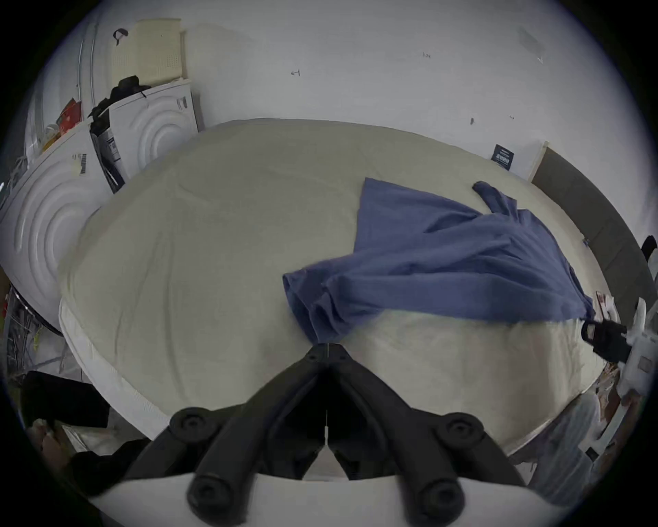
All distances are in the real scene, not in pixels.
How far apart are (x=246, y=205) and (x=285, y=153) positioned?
0.763 ft

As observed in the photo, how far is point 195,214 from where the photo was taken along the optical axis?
26.3cm

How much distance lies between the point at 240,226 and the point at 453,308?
28.6 cm

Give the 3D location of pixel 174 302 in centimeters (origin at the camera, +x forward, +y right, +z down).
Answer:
(17.4, -17.8, 4.4)

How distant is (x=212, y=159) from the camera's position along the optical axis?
0.417 meters

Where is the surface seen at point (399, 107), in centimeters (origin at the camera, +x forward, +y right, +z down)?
(74.1, 35.8, -80.8)

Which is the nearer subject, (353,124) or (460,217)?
(460,217)

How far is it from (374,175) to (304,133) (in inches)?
15.89

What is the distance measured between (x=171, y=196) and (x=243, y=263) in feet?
0.918

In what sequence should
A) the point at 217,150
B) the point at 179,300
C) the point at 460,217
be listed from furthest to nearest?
the point at 217,150, the point at 460,217, the point at 179,300

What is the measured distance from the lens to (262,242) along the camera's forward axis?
23.2 cm

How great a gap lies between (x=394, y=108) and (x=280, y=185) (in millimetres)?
901

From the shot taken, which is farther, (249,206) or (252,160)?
(252,160)

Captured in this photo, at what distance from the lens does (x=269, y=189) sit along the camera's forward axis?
0.306 m

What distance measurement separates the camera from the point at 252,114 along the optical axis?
838mm

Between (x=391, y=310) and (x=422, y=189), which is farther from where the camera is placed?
(x=422, y=189)

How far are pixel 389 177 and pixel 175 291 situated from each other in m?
0.405

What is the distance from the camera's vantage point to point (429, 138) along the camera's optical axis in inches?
31.51

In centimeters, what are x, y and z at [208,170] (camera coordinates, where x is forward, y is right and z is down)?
(36.7, -28.4, -22.1)

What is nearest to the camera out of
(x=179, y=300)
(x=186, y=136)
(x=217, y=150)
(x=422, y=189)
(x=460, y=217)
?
(x=179, y=300)

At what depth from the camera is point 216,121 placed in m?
0.856

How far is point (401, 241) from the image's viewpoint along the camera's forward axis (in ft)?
0.739

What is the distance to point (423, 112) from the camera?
73.2 centimetres
